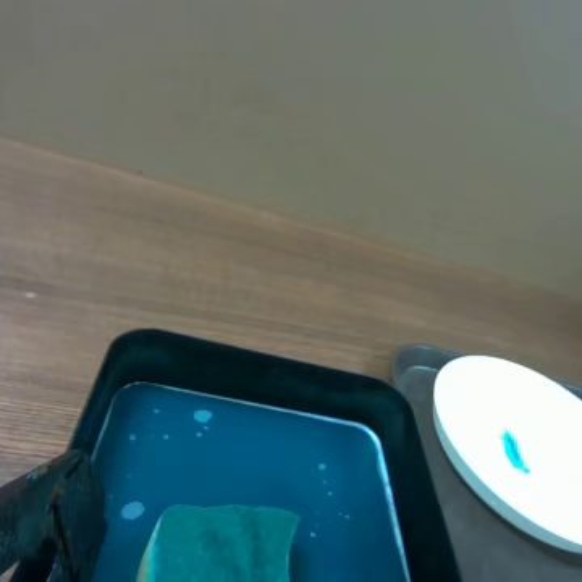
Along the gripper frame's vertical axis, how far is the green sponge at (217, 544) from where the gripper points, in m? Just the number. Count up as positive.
-0.126
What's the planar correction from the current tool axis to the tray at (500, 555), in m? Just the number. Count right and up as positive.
(0.084, -0.214)
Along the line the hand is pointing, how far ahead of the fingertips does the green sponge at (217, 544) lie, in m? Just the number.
0.085
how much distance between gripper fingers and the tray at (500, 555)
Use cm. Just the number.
27.3
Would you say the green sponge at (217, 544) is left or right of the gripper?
left
